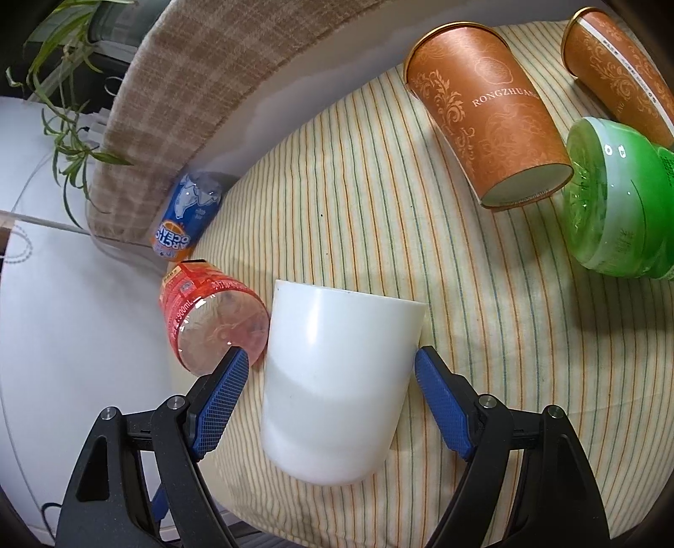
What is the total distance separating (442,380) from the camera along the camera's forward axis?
83 mm

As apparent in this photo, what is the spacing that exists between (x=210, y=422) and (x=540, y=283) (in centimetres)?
15.3

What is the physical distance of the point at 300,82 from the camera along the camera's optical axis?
197 millimetres

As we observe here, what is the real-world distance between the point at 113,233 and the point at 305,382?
49.9 centimetres

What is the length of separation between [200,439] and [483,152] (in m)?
0.142

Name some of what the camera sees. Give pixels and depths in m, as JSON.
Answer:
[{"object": "white plastic cup", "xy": [337, 380], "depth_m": 0.089}]

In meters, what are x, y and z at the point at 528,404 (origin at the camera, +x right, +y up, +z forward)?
(0.098, -0.062, 0.091)

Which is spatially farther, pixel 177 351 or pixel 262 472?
pixel 262 472

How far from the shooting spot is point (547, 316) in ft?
0.306

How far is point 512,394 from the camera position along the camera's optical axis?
0.320 feet

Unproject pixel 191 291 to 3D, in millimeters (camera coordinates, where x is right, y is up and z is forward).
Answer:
(-101, -8, 166)

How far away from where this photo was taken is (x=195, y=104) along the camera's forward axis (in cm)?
18.8

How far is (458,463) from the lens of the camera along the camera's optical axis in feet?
0.345

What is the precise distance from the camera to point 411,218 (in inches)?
5.82

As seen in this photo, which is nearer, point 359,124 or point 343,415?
point 343,415

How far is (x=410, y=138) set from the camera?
0.154 meters

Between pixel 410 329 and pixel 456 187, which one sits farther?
pixel 456 187

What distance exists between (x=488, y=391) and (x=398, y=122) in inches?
7.26
